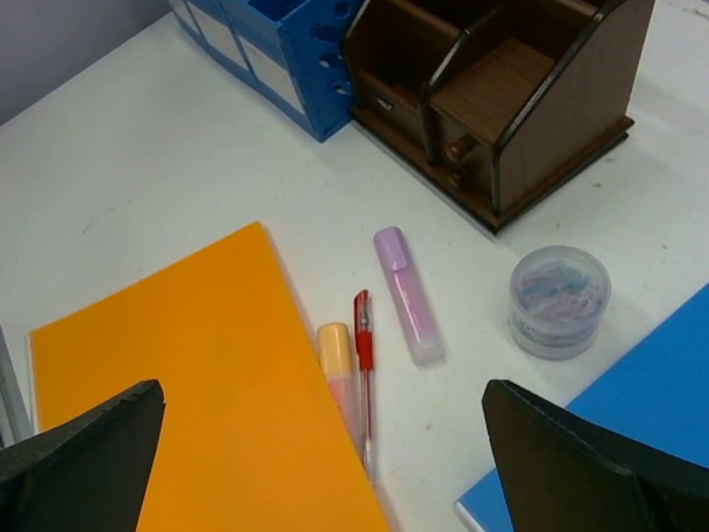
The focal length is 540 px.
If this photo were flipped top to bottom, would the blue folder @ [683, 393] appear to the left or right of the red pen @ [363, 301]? right
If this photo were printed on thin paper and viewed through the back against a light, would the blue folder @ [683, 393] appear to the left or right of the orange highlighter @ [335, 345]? left
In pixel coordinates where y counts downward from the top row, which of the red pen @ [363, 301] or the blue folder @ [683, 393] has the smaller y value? the red pen
